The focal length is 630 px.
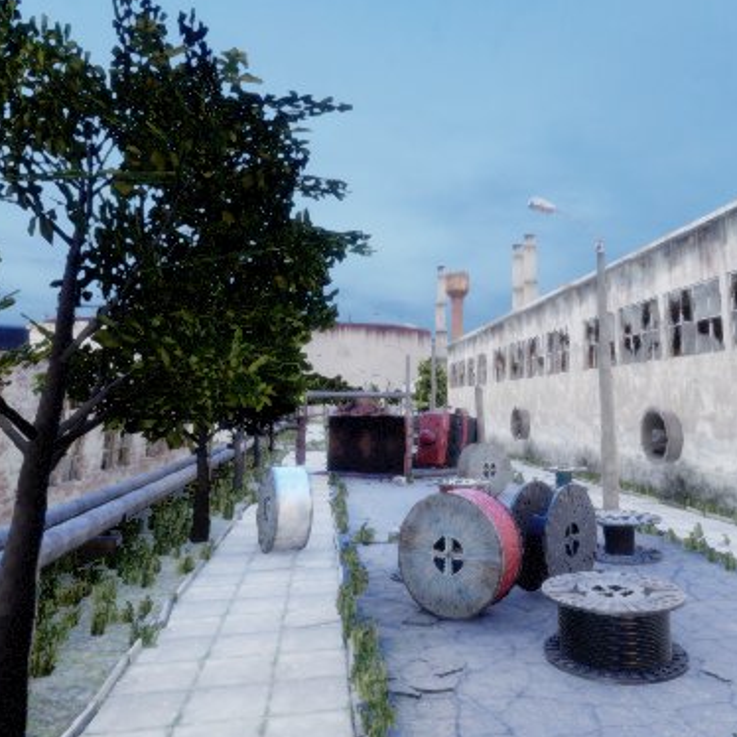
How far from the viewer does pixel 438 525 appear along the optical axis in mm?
11559

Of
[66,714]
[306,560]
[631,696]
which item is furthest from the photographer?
[306,560]

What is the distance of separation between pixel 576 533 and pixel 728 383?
1087 centimetres

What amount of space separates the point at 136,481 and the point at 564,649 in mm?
16577

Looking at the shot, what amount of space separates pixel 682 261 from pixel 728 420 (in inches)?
246

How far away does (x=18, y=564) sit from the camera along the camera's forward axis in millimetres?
7524

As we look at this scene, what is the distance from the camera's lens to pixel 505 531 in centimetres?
1119

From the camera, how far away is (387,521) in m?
21.1

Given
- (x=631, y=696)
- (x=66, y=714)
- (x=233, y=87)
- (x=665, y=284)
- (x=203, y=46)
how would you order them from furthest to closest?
(x=665, y=284) → (x=66, y=714) → (x=631, y=696) → (x=233, y=87) → (x=203, y=46)

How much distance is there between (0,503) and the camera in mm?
18568

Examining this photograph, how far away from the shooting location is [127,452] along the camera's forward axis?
2983 centimetres

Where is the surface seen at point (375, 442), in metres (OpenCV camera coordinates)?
(0.61, 3.77, 34.88)

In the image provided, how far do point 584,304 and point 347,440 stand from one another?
14801 millimetres

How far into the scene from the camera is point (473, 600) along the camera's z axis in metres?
11.1

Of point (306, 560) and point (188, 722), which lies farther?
point (306, 560)

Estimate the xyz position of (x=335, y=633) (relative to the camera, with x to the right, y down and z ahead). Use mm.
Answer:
(-412, 4185, 11037)

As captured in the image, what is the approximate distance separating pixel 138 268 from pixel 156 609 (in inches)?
321

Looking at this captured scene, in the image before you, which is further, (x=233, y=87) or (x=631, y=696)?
(x=631, y=696)

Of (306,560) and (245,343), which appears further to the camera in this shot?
(306,560)

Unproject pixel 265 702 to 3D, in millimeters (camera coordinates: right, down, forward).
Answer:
(-1174, 4048, 8719)

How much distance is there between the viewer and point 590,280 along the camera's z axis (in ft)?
101

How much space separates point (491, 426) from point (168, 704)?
1699 inches

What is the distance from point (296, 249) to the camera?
6.92 meters
